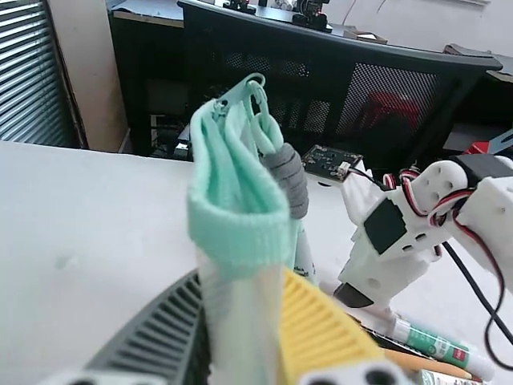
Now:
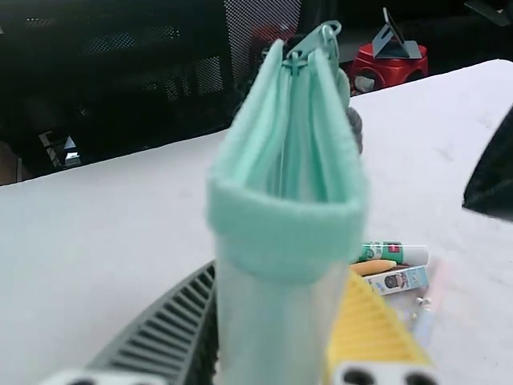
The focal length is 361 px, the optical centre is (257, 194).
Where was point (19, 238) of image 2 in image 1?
[113, 198]
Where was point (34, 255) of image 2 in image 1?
[121, 218]
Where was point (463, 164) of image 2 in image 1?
out of view
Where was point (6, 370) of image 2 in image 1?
[64, 309]
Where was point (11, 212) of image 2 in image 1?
[113, 173]
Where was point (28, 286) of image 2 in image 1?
[107, 243]
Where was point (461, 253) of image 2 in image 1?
out of view
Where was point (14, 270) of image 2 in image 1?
[100, 224]
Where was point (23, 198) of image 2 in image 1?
[126, 165]
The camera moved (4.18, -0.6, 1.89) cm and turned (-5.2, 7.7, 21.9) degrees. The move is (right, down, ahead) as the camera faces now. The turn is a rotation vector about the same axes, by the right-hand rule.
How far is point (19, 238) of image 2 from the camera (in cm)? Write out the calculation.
Match in image 1: (113, 198)
Lens distortion: small
Without the rotation = (113, 198) rotated by (5.2, -7.7, -21.9) degrees = (62, 231)
Parallax in x = 62 - 19 = 43 px
Pixels from centre = 62 - 257 = -195 px
Depth = (focal length * move right - pixels from centre * move ahead) / parallax = (361 * 4.18 - (-195) * 1.89) / 43 = (1508.98 - (-368.55)) / 43 = 1877.53 / 43 = 43.7 cm
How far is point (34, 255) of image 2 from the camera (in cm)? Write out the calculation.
Match in image 1: (121, 218)
Lens distortion: small
Without the rotation = (121, 218) rotated by (5.2, -7.7, -21.9) degrees = (79, 247)
Parallax in x = 79 - 34 = 45 px
Pixels from centre = 79 - 257 = -178 px
Depth = (focal length * move right - pixels from centre * move ahead) / parallax = (361 * 4.18 - (-178) * 1.89) / 45 = (1508.98 - (-336.42)) / 45 = 1845.4 / 45 = 41.0 cm
